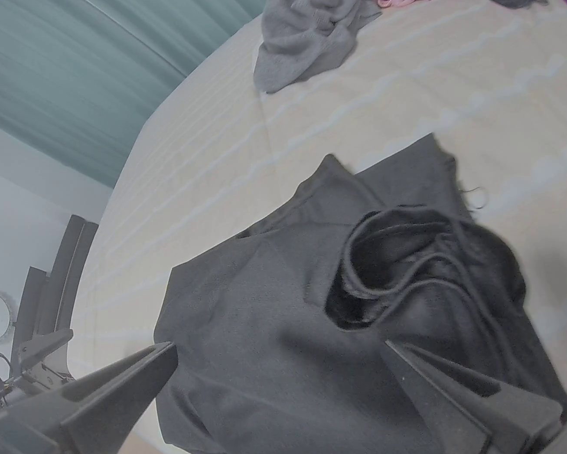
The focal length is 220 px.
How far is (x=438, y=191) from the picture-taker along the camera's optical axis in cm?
12.2

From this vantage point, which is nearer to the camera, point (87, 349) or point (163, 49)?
point (87, 349)

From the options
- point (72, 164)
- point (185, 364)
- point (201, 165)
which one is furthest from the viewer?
point (72, 164)

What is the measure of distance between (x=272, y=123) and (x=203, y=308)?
235 millimetres

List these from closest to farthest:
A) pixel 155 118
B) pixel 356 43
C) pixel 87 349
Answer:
1. pixel 356 43
2. pixel 87 349
3. pixel 155 118

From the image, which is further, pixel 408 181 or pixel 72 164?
pixel 72 164

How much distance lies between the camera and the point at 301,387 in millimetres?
115

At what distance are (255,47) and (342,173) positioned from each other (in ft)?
1.893

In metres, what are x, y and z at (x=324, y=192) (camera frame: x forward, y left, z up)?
(0.171, -0.032, 0.026)

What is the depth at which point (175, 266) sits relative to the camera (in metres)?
0.265

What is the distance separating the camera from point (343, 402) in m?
0.100

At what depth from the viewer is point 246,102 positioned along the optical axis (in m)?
0.360

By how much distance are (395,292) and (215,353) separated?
142mm

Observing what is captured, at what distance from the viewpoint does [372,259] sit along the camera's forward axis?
119 mm

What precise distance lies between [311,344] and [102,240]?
0.864 m

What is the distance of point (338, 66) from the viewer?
252 millimetres

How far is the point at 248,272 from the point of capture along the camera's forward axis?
177mm

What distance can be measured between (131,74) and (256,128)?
5.391 ft

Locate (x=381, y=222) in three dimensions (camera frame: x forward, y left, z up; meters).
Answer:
(0.112, -0.051, 0.003)

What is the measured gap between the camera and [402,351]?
73 millimetres

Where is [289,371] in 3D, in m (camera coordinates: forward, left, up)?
(0.123, -0.004, -0.089)

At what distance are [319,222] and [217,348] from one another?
128 mm
